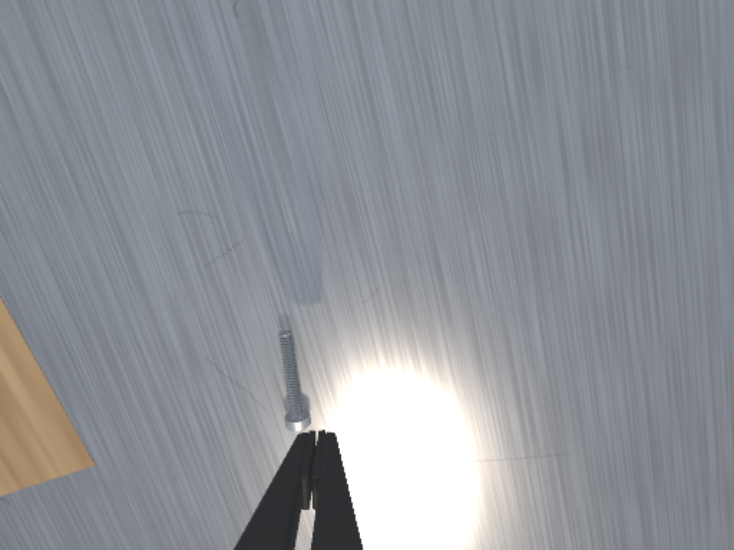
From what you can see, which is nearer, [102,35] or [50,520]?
[102,35]

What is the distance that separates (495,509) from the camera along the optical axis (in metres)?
0.152

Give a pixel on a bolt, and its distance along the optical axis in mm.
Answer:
[293,386], 132 mm

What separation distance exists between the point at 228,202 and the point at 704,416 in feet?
0.523

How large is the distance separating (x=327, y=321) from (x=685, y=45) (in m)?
0.120

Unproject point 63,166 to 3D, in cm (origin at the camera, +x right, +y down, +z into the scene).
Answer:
(-8.0, -2.8, 12.1)

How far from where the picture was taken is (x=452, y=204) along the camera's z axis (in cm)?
12.7

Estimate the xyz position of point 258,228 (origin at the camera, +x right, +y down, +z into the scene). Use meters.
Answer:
(-0.030, -0.013, 0.127)

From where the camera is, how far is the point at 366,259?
0.130 meters

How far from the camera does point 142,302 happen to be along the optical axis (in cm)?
13.1

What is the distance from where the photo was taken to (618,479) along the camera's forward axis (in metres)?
0.151

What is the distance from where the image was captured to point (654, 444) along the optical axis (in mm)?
148

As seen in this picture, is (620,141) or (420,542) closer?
(620,141)

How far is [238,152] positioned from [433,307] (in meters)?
0.069

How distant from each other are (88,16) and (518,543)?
0.199 meters

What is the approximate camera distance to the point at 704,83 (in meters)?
0.122

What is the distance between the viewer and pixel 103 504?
0.146 metres
